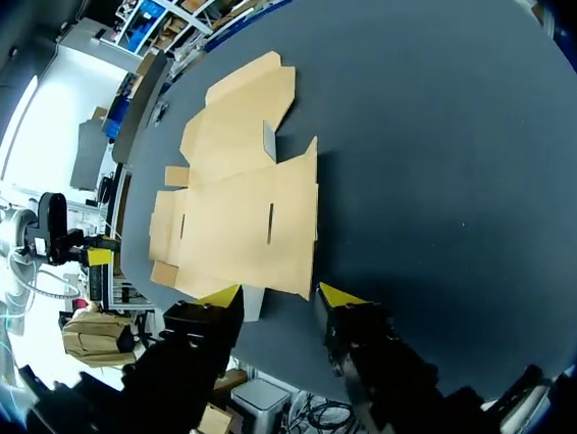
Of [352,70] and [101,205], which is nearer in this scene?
[352,70]

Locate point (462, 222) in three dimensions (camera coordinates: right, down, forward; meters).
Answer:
(0.138, 0.005, 0.129)

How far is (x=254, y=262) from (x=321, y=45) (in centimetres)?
31.5

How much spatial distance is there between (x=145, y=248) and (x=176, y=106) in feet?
1.311

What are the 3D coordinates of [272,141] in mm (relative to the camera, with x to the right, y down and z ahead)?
(-18, -87, 237)

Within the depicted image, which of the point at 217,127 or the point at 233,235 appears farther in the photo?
the point at 217,127

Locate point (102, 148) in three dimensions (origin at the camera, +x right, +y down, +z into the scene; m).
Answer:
(-2.368, -0.854, 1.862)

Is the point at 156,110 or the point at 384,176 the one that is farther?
the point at 156,110

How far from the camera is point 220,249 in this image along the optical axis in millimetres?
270

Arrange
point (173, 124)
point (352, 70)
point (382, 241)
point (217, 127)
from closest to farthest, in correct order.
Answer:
point (382, 241) → point (352, 70) → point (217, 127) → point (173, 124)

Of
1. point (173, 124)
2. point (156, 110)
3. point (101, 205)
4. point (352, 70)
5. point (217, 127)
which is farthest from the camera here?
point (101, 205)

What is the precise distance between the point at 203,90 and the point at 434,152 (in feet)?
1.599

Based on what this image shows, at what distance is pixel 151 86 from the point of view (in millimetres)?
1516

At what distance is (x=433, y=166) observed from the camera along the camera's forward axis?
14.8 cm

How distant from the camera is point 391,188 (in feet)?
0.548

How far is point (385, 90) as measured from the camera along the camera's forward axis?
0.180m

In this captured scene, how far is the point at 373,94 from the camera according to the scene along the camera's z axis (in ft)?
0.614

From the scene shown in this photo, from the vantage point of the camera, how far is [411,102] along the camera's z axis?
163 millimetres

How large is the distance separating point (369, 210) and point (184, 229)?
0.292 metres

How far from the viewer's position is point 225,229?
270 mm

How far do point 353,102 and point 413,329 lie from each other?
0.224 meters

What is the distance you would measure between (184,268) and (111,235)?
3.801 feet

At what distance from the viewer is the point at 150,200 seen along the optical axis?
0.454 metres
